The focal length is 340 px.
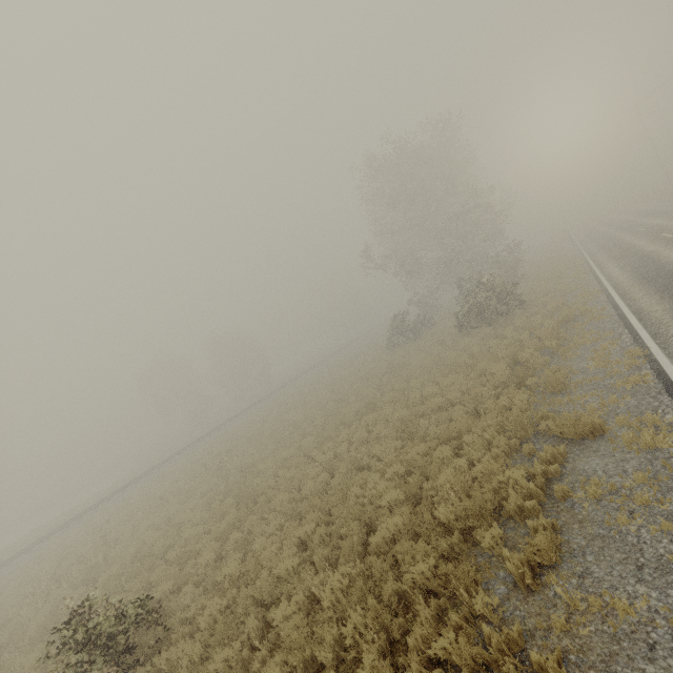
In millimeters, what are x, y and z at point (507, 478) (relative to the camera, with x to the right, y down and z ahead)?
(3340, 2785, 6578)

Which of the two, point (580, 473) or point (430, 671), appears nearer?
point (430, 671)

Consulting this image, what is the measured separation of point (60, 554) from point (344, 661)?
71.2 ft

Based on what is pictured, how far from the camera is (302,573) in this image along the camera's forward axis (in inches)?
300

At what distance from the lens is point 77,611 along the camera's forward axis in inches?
279

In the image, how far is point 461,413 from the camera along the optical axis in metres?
11.0

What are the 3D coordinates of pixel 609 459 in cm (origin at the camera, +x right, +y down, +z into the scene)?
(513, 231, 633)

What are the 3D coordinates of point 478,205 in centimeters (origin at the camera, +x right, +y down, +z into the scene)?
(1196, -1098, 2823)

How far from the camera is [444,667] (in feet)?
14.9

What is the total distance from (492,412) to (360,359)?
24464mm

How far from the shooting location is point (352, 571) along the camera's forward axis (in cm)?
668

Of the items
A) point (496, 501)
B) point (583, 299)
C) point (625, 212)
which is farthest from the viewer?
point (625, 212)

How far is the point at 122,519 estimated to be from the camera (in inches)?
746

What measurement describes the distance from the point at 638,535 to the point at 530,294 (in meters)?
21.1

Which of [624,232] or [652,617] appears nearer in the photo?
[652,617]

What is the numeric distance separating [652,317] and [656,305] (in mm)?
1028

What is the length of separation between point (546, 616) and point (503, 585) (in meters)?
0.74

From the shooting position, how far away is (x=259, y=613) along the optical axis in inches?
277

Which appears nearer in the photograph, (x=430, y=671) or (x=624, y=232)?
(x=430, y=671)

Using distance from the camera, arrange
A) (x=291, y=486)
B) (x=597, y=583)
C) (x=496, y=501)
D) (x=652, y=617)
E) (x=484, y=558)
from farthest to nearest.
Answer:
1. (x=291, y=486)
2. (x=496, y=501)
3. (x=484, y=558)
4. (x=597, y=583)
5. (x=652, y=617)
